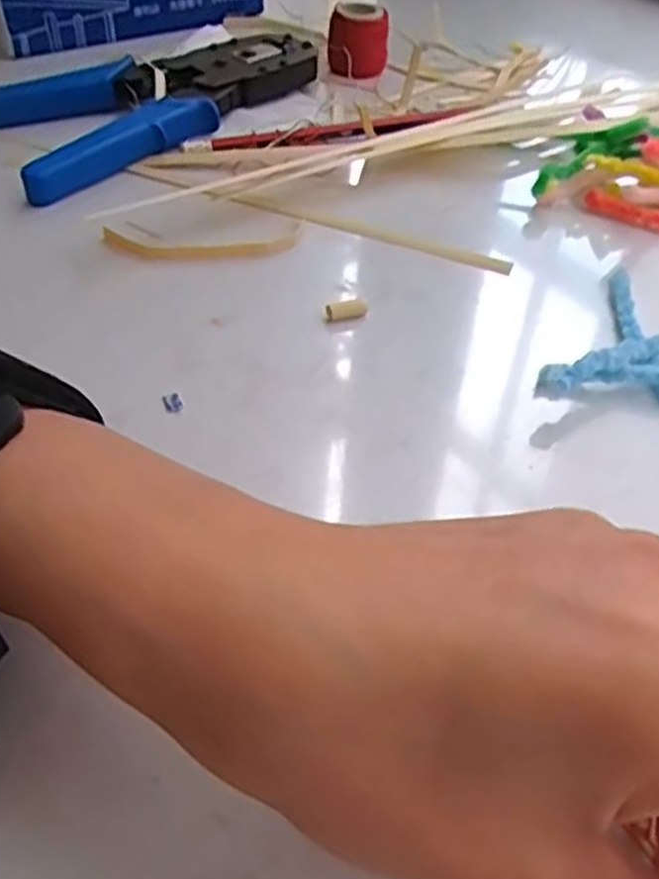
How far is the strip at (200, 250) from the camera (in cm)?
31.9
